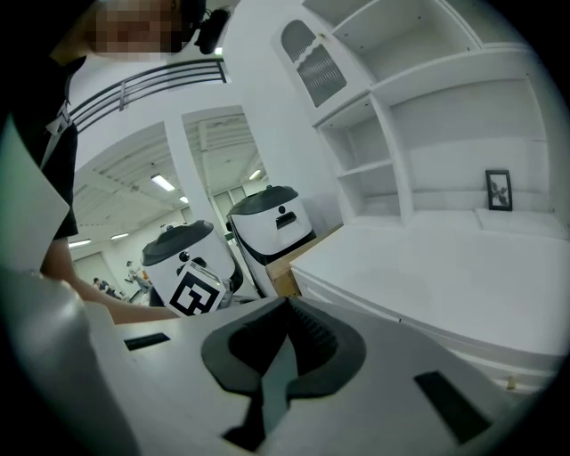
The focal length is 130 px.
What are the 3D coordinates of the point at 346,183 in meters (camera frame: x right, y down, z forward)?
(0.309, -0.241, 0.649)

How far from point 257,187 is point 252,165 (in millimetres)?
727

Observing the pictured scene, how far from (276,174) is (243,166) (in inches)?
114.56

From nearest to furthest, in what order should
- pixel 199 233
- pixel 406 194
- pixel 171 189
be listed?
pixel 406 194, pixel 199 233, pixel 171 189

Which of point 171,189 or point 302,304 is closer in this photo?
point 302,304

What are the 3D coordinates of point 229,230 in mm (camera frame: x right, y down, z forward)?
(-544, 9, 1210)

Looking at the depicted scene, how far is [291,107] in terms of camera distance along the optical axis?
2.908 ft

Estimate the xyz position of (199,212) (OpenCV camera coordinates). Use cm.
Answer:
(-95.3, -18.3, 130.4)

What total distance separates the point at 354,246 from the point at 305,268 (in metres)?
0.200

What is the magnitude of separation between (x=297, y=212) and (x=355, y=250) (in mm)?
611

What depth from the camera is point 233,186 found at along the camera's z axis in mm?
3795

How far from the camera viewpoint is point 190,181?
123.4cm

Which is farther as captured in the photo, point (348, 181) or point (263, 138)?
point (263, 138)

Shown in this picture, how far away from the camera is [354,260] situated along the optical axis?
40.0 centimetres

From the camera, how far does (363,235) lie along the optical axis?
51.5 cm

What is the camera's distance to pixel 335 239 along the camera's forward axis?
58.5 cm

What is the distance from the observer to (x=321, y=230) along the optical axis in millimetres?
1264

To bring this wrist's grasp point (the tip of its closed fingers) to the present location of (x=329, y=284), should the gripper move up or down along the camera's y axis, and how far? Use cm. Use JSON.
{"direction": "down", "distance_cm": 10.5}

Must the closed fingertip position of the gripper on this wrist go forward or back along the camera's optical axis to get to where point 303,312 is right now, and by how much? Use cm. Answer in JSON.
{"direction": "back", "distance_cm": 2.0}

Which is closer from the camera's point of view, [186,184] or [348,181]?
[348,181]

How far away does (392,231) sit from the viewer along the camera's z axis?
0.454 meters

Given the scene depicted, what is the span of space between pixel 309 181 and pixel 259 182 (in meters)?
3.262

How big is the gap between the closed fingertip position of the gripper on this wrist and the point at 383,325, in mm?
79

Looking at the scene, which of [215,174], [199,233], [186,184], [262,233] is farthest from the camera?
[215,174]

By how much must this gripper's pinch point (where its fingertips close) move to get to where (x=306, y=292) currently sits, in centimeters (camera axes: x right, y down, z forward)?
(8.5, 19.9, 40.0)

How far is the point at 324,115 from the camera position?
1.551 feet

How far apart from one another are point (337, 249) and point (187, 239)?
76.4 centimetres
